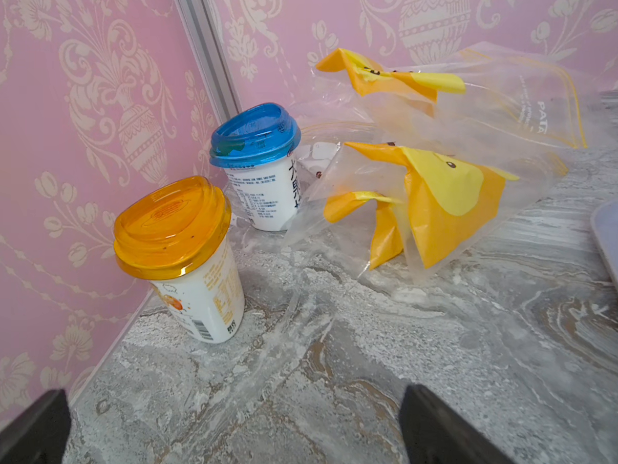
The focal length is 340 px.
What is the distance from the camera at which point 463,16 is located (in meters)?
0.467

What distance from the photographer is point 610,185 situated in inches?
13.54

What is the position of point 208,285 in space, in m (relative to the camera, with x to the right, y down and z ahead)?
(-0.075, 0.037, 0.245)

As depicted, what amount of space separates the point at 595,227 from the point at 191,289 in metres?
0.290

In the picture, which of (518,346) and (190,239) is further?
(518,346)

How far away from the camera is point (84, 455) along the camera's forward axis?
23.4 cm

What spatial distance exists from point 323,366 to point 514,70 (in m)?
0.254

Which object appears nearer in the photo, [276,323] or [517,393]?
[517,393]

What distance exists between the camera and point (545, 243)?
309 mm

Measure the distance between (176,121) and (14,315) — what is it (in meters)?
0.318

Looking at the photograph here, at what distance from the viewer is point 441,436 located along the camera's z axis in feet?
0.292

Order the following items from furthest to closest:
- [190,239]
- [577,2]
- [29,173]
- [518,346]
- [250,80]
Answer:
1. [250,80]
2. [577,2]
3. [29,173]
4. [518,346]
5. [190,239]

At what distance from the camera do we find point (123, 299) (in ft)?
1.273

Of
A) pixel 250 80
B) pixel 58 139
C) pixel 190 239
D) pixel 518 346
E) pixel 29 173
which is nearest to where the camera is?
pixel 190 239

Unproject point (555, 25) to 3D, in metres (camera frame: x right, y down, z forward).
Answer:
(0.279, -0.227, 0.458)

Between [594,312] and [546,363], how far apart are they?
4.9 centimetres

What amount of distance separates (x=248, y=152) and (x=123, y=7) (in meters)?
0.267

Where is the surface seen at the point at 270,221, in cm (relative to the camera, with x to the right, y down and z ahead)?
(-4.5, -1.1, 37.6)

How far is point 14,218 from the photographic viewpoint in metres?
0.266

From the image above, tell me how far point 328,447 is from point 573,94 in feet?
0.957

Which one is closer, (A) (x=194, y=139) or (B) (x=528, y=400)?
(B) (x=528, y=400)

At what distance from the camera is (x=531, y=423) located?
0.216 metres

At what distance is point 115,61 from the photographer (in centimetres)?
37.3
